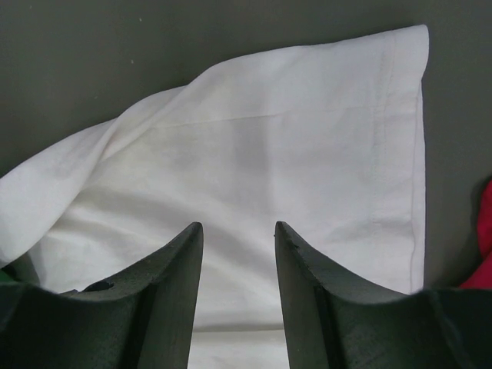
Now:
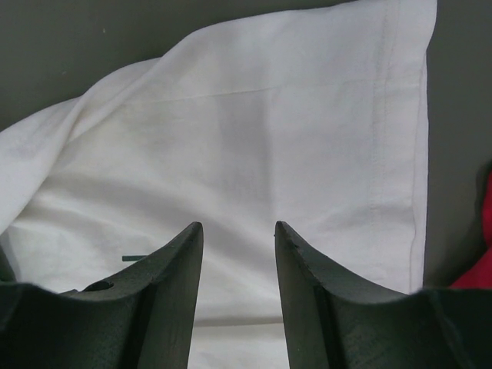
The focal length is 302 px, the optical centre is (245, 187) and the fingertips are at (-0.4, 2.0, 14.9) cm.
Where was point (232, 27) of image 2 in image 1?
[246, 61]
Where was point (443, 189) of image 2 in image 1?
[440, 205]
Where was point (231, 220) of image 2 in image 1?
[243, 232]
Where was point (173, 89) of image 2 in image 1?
[193, 114]
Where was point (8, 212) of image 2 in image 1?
[42, 224]
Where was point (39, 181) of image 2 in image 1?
[72, 196]
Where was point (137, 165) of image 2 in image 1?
[160, 182]
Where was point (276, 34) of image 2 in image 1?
[286, 66]
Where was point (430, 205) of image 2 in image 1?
[429, 220]
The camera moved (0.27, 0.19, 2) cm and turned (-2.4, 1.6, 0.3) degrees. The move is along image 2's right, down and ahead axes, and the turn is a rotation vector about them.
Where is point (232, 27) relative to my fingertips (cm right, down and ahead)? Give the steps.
Match in image 1: (246, 61)
Lens distortion: small
Corrected for the turn = (246, 61) rotated by (2.4, -1.6, -0.3) degrees = (237, 46)
Parallax in y = 46 − 27 = 19 px
Pixels from centre = 46 − 187 = -141 px
Depth = (focal length × move down − pixels from centre × move ahead) / parallax = (302 × 0.19 − (-141) × 2) / 19 = (57.38 − (-282)) / 19 = 339.38 / 19 = 17.9 cm
Right of the camera = (x − centre x) × depth / focal length = (232 − 245) × 17.9 / 302 = -0.8 cm
Down from the camera = (y − centre y) × depth / focal length = (27 − 187) × 17.9 / 302 = -9.5 cm
From the fingertips = (right, down, depth) − fingertips = (-0.8, -9.5, 17.9) − (-0.4, 2.0, 14.9) = (-0.4, -11.5, 3.0) cm
Would the fingertips close on that exact spot? no
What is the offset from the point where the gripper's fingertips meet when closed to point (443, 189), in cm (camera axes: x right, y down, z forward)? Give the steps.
Match in image 1: (440, 205)
Lens distortion: small
Corrected for the turn = (440, 205) rotated by (2.4, -1.6, -0.3) degrees = (428, 191)
Parallax in x = 428 − 443 = -15 px
Pixels from centre = 428 − 245 = 183 px
Depth = (focal length × move right − pixels from centre × move ahead) / parallax = (302 × 0.27 − 183 × 2) / (-15) = (81.54 − 366) / (-15) = -284.46 / (-15) = 19.0 cm
Right of the camera ≈ 12.7 cm
Down from the camera ≈ 0.2 cm
From the fingertips = (right, down, depth) − fingertips = (12.7, 0.2, 19.0) − (-0.4, 2.0, 14.9) = (13.1, -1.8, 4.1) cm
Would the fingertips close on that exact spot? no
